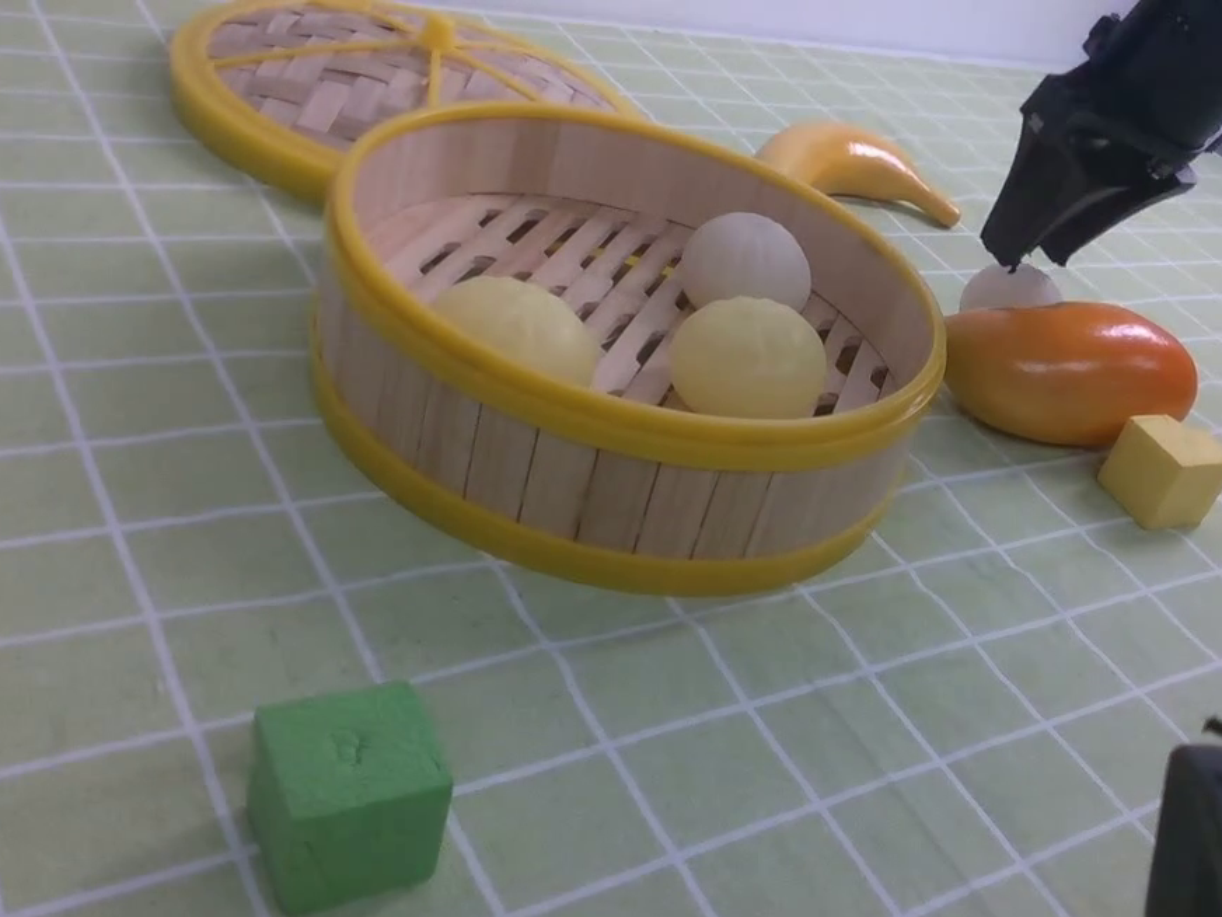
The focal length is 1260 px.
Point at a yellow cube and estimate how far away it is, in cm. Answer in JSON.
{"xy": [1163, 471], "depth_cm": 52.1}
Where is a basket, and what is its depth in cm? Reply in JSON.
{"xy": [635, 495], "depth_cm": 38.1}
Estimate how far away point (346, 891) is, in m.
0.29
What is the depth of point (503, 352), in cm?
38.2
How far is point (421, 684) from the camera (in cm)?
34.5
